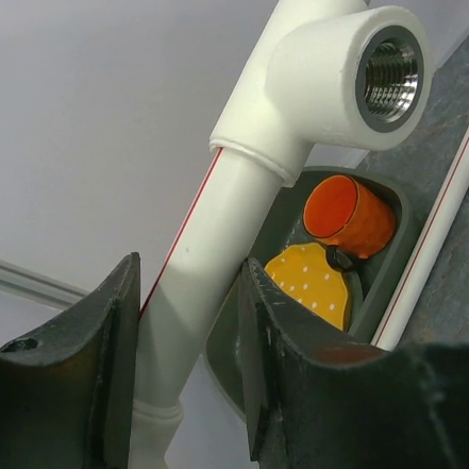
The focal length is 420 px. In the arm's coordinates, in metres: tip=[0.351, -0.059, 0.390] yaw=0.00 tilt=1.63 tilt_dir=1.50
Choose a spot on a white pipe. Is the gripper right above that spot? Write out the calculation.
White pipe: pixel (207, 235)
Where the gripper would land: (192, 268)
Gap right in the image ≈ 0.018 m
Gap up in the image ≈ -0.001 m
Image right, in the arm's axes = (cos(yaw), sin(yaw)) = (cos(0.00), sin(0.00)) = (1.000, 0.000)
Image up, in the arm's axes = (-sin(yaw), cos(yaw)) = (0.000, 1.000)
Move = gap right · image right + gap up · image up = 0.018 · (1.000, 0.000) + (-0.001) · (0.000, 1.000) = (0.018, -0.001) m
New position = tip + move = (0.351, -0.059) + (0.018, -0.001) = (0.369, -0.060) m
Distance to move = √(0.018² + (-0.001)²) = 0.018 m
Lined up (within 0.02 m)? 0.018 < 0.02, so yes
